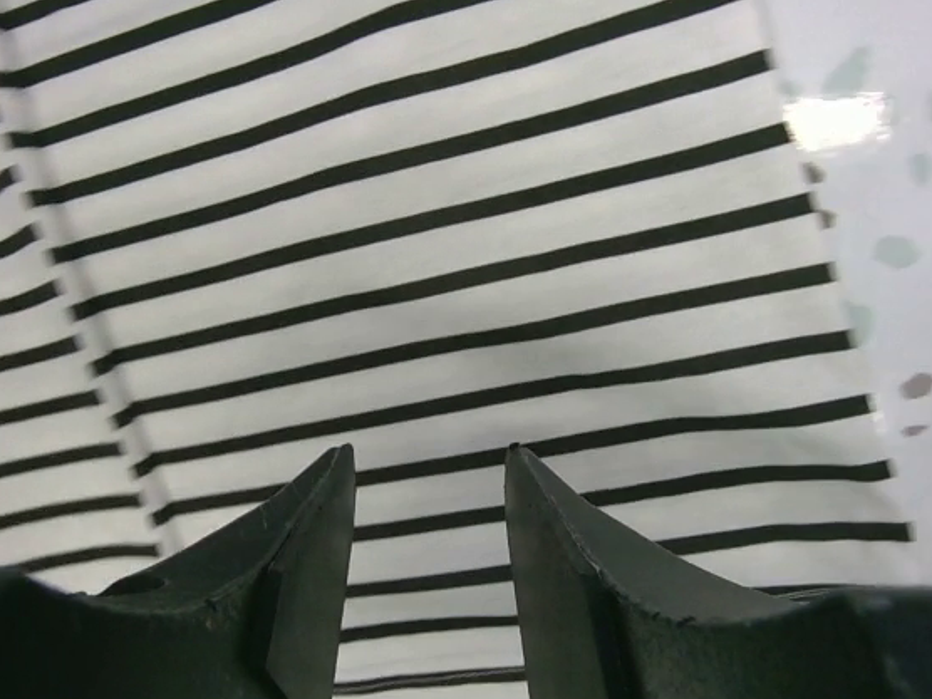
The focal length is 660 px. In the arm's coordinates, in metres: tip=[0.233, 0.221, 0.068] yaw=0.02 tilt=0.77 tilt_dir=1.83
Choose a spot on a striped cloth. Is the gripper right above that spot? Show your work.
Striped cloth: at (438, 225)
Spot straight below the gripper: (472, 419)
Gap right in the picture ≈ -0.010 m
Gap up in the picture ≈ 0.059 m
Picture right, in the arm's axes = (cos(yaw), sin(yaw)) = (cos(0.02), sin(0.02)) = (1.000, 0.020)
Picture up, in the arm's axes = (-sin(yaw), cos(yaw)) = (-0.020, 1.000)
Move = gap right · picture right + gap up · picture up = -0.010 · (1.000, 0.020) + 0.059 · (-0.020, 1.000) = (-0.011, 0.059) m
New position = tip + move = (0.233, 0.221) + (-0.011, 0.059) = (0.222, 0.280) m
Length of the move = √((-0.011)² + 0.059²) = 0.060 m
Lined up (within 0.02 m)? 0.060 ≥ 0.02, so no
